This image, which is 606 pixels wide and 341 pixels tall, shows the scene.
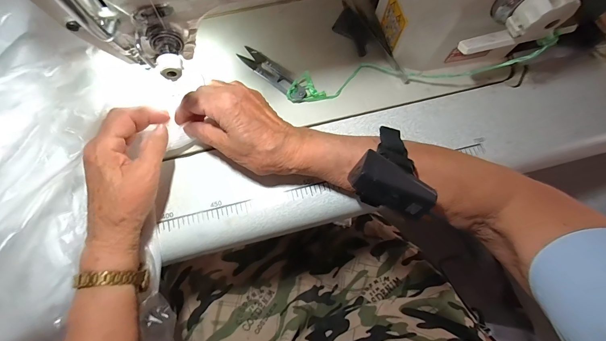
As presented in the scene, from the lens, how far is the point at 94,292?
234 mm

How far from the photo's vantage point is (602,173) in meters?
0.466

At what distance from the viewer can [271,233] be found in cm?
31.4

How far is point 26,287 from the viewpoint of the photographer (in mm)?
247

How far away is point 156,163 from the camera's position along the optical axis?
0.263 metres

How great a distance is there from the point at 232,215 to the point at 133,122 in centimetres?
12.7

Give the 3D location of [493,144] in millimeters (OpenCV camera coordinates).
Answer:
(215, -29, 330)

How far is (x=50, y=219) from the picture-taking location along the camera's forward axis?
0.848ft

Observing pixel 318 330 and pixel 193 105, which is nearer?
pixel 193 105

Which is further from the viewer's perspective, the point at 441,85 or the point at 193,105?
the point at 441,85

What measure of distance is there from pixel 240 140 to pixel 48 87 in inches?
7.03

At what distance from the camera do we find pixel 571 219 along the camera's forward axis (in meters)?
0.225

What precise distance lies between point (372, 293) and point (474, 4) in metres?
0.390

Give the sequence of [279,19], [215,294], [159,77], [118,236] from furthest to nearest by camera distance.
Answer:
[215,294] > [279,19] > [159,77] > [118,236]

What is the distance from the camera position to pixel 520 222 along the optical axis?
242 millimetres

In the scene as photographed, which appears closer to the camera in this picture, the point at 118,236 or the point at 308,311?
the point at 118,236

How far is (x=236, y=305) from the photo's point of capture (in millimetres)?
467

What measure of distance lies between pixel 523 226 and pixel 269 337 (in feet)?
1.224

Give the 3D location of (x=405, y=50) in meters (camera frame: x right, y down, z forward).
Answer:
(0.114, -0.134, 0.327)

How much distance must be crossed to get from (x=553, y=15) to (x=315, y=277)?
467mm

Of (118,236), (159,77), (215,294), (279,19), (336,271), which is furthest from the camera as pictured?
(336,271)

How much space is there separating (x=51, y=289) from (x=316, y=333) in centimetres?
30.6

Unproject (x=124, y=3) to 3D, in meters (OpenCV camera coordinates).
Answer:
(-0.117, -0.109, 0.192)
